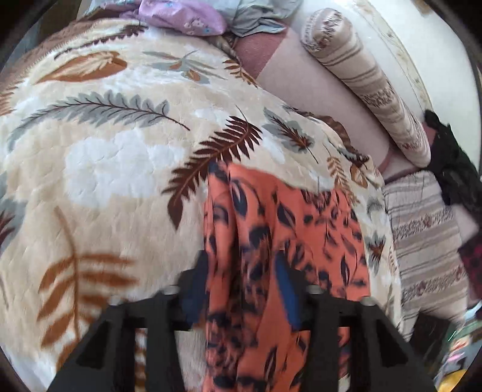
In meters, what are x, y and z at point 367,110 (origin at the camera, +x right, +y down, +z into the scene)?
(0.421, -0.314, 0.438)

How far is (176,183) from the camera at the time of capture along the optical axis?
0.530 ft

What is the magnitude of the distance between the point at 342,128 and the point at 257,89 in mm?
292

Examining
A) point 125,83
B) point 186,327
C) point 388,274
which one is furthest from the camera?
point 388,274

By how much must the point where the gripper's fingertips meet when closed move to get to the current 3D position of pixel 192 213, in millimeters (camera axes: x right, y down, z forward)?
(-42, -28, 28)

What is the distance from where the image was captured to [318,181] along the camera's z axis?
1.085 feet

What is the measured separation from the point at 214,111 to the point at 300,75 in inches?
12.96

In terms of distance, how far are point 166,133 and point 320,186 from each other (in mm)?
279

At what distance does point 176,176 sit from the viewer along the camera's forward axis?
6.47 inches

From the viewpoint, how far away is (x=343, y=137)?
476 mm

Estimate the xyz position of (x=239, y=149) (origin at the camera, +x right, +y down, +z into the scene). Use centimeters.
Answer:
(-0.1, -7.4, 23.2)

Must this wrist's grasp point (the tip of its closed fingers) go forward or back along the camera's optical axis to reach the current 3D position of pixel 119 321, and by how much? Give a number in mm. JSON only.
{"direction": "back", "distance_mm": 79}

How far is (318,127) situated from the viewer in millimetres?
471

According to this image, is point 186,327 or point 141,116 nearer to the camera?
point 186,327

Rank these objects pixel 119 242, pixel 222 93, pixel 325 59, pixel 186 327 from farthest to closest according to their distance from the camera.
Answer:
pixel 325 59
pixel 222 93
pixel 119 242
pixel 186 327

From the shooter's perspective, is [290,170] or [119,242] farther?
[290,170]

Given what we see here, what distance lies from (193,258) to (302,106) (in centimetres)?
49.3

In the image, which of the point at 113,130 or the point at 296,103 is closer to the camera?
the point at 113,130

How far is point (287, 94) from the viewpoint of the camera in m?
0.42

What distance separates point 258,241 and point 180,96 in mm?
217

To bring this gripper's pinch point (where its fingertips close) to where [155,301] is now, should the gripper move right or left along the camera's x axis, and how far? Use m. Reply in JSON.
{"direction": "left", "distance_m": 0.036}

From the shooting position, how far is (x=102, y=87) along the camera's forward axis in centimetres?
14.5

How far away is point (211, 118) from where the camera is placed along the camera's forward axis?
0.23 meters

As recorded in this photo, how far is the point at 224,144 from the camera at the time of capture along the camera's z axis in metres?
0.22

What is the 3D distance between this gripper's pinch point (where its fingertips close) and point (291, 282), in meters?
0.05

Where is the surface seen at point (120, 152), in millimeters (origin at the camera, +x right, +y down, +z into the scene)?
(-110, -49, 138)

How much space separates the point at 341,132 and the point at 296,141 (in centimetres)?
24.7
